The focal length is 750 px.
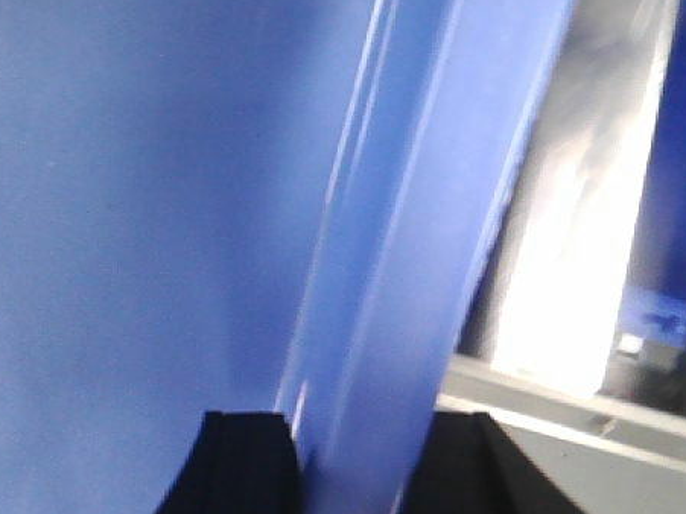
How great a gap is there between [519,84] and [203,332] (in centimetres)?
10.1

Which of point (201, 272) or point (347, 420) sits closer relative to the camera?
point (347, 420)

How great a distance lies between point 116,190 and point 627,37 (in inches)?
6.59

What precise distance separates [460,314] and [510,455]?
19 mm

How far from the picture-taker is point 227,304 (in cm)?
16.5

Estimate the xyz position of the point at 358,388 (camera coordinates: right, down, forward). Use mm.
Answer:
(2, 17, 95)

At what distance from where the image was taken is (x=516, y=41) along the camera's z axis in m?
0.084

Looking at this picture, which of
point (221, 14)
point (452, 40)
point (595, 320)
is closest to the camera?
point (452, 40)

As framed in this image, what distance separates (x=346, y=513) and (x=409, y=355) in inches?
0.91

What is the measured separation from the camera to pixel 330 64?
161mm

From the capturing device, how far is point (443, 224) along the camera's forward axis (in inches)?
3.60

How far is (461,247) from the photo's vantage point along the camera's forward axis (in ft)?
0.301

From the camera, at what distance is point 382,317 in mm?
95

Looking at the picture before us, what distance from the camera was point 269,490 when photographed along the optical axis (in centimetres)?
8.8

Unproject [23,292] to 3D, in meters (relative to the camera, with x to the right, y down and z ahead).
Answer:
(-0.069, 0.008, 0.162)

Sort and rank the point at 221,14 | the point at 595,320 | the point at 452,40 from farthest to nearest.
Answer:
1. the point at 595,320
2. the point at 221,14
3. the point at 452,40

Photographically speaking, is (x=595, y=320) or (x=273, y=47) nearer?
(x=273, y=47)

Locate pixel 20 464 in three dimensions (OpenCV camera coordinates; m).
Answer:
(-0.073, 0.047, 0.171)

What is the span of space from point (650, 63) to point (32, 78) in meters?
0.181

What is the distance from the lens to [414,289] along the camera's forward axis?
93mm

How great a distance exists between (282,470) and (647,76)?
19.4cm

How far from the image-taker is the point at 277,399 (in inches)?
6.70

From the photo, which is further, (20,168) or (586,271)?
(586,271)
